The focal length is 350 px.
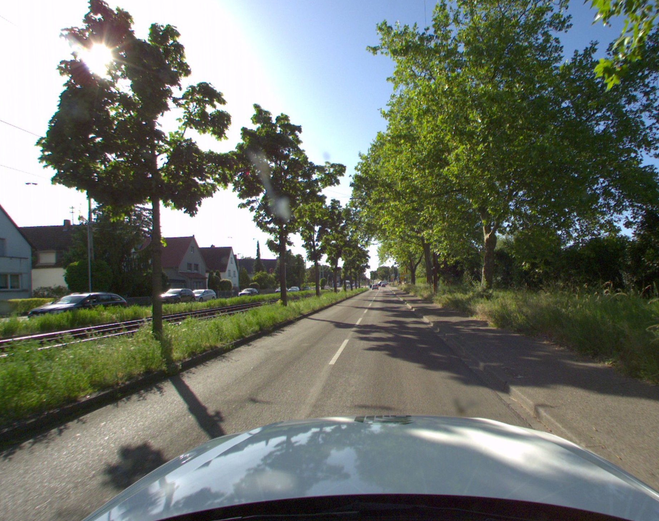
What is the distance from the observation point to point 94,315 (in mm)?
17570

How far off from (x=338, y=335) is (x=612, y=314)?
6.92 meters

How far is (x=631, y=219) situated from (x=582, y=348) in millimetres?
13014

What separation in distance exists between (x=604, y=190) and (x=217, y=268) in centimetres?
6552

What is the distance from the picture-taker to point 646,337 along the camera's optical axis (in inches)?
164

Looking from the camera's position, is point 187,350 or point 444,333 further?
point 444,333

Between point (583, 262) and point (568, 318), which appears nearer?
point (568, 318)

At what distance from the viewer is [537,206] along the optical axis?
32.3 ft

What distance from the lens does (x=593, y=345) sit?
5.43 m

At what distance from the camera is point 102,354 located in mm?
6492

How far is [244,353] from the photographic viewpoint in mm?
8192

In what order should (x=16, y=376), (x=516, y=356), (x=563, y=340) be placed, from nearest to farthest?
1. (x=16, y=376)
2. (x=516, y=356)
3. (x=563, y=340)

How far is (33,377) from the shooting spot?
15.7 ft

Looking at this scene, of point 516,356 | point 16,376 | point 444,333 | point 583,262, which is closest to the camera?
point 16,376

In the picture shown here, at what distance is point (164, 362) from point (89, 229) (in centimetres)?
3737

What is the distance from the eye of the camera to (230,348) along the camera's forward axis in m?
8.75

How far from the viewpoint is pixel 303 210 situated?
21410 mm

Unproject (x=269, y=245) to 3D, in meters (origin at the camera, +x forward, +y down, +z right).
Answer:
(18.67, -0.73, -2.95)

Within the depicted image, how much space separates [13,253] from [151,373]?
35.3m

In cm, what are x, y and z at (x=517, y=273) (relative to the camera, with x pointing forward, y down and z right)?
(2397, 95, 1394)

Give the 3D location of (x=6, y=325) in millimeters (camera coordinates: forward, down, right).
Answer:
(14037, 2350, -11270)

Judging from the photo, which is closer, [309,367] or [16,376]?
[16,376]

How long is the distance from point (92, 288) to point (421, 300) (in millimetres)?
27330
